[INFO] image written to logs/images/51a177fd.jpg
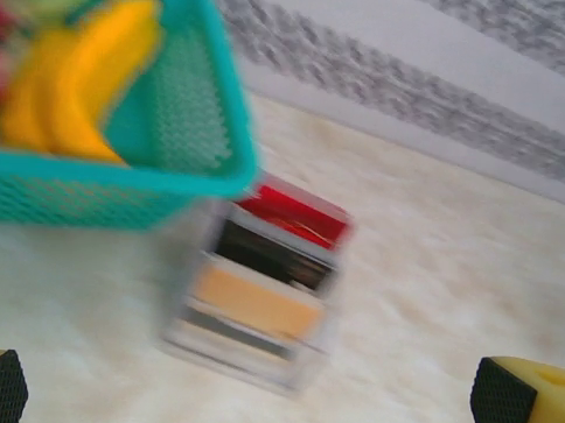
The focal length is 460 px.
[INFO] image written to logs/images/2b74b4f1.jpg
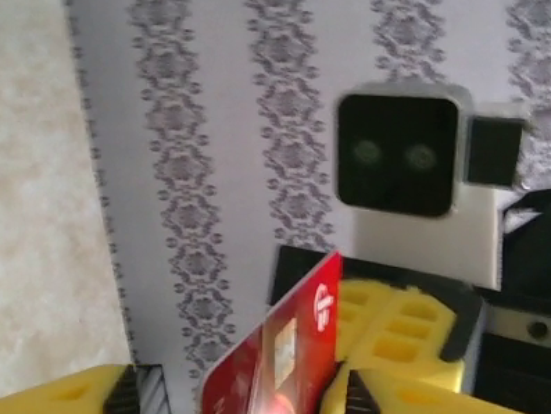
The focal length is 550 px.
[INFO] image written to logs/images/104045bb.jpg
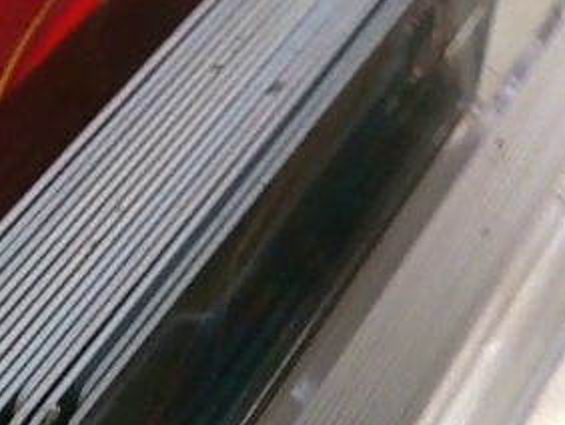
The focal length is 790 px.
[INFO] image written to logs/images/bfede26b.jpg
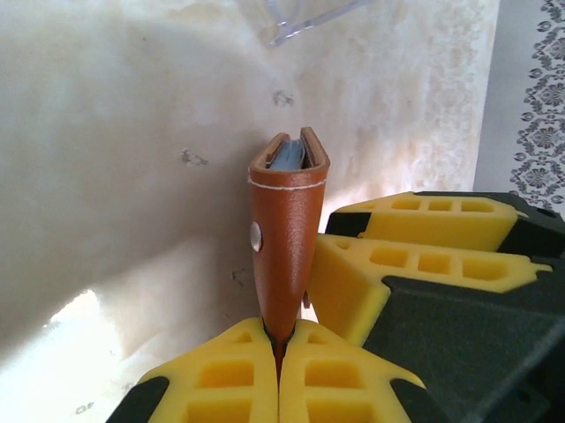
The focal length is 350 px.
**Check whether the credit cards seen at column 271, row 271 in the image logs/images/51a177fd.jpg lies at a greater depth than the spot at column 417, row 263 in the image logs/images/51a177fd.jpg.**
No.

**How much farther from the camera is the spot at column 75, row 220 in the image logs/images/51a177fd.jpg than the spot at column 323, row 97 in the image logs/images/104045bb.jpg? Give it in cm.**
23.6 centimetres.

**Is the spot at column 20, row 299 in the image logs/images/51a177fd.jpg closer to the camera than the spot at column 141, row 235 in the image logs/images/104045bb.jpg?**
No.

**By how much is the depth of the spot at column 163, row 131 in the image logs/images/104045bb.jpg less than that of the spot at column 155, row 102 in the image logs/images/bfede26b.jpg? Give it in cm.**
3.6 centimetres.

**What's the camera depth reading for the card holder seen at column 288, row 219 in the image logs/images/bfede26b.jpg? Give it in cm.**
Around 7.2 centimetres.

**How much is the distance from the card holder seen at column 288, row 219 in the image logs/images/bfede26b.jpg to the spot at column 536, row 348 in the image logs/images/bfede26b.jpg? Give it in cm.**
Around 5.8 centimetres.

